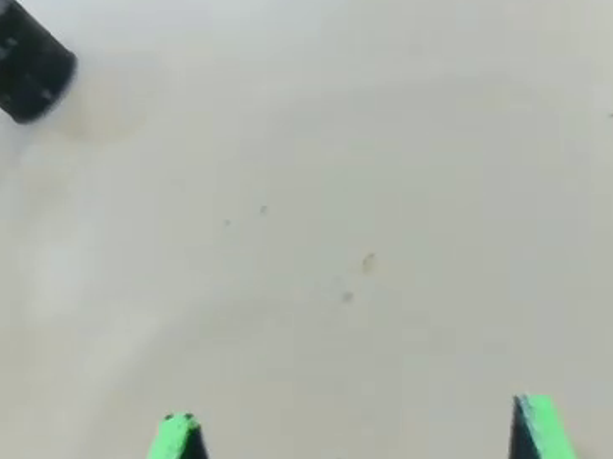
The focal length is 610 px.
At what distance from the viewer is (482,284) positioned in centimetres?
30.9

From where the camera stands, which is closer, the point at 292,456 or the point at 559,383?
the point at 559,383

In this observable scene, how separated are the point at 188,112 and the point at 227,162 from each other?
6.2 cm

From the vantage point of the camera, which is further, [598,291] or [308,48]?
[308,48]

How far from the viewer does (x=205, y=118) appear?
1.391 ft

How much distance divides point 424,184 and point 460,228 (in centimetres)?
3.5

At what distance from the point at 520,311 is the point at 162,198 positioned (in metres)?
0.243

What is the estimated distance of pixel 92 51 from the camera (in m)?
0.512

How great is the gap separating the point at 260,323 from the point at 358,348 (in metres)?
0.061

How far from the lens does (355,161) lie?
14.40 inches

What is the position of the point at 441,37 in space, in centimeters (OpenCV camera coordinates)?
(8.6, -12.7, 38.2)

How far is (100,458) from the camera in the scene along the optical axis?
347 millimetres

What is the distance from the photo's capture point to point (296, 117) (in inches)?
15.56

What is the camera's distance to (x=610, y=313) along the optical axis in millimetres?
278

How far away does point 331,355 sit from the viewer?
0.322 m

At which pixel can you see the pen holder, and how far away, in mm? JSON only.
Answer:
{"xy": [14, 54], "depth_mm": 447}

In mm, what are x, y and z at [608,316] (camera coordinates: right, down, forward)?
(151, 41, 278)

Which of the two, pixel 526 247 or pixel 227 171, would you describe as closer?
pixel 526 247
